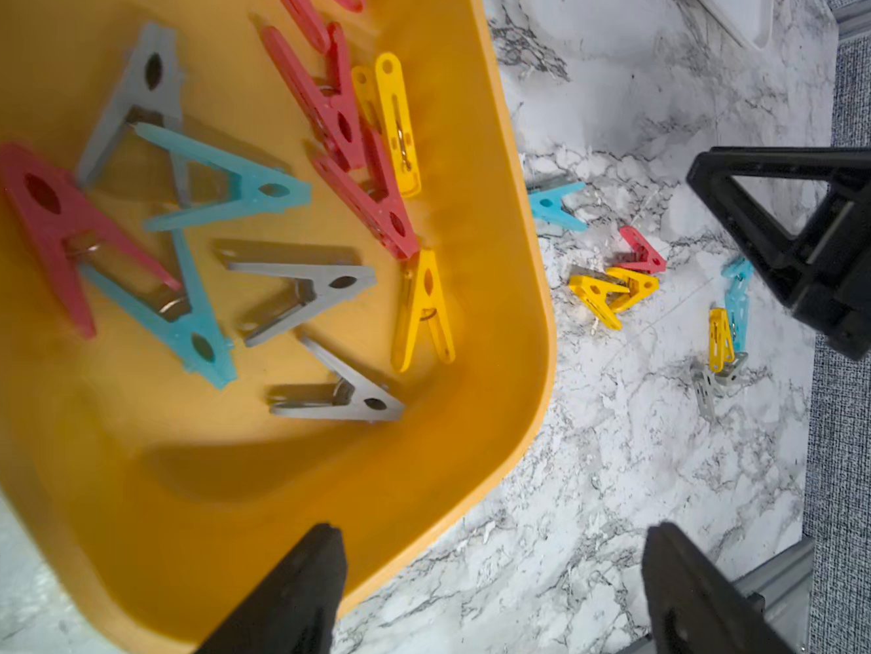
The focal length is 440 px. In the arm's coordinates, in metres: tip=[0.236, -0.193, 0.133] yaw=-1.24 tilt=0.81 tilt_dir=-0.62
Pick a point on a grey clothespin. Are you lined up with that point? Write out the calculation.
Grey clothespin: at (361, 400)
Spot straight below the gripper: (309, 418)
Error right in the image ≈ 0.020 m
Error up in the image ≈ 0.004 m
Image right, in the arm's axes = (cos(yaw), sin(yaw)) = (cos(-1.24), sin(-1.24)) = (0.325, -0.946)
Image up, in the arm's axes = (-sin(yaw), cos(yaw)) = (0.946, 0.325)
Move = error right * image right + error up * image up = 0.020 * (0.325, -0.946) + 0.004 * (0.946, 0.325) = (0.010, -0.018) m
Target = tip + move = (0.236, -0.193) + (0.010, -0.018) = (0.246, -0.211) m
Length of the move = sqrt(0.010^2 + (-0.018)^2) = 0.021 m
Lined up (within 0.02 m)? 0.021 >= 0.02, so no
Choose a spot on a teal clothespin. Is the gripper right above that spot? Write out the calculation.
Teal clothespin: at (265, 190)
Spot straight below the gripper: (309, 418)
Error right in the image ≈ -0.016 m
Error up in the image ≈ 0.084 m
Image right, in the arm's axes = (cos(yaw), sin(yaw)) = (cos(-1.24), sin(-1.24)) = (0.325, -0.946)
Image up, in the arm's axes = (-sin(yaw), cos(yaw)) = (0.946, 0.325)
Move = error right * image right + error up * image up = -0.016 * (0.325, -0.946) + 0.084 * (0.946, 0.325) = (0.074, 0.042) m
Target = tip + move = (0.236, -0.193) + (0.074, 0.042) = (0.310, -0.151) m
Length of the move = sqrt(0.074^2 + 0.042^2) = 0.085 m
Lined up (within 0.02 m)? 0.085 >= 0.02, so no
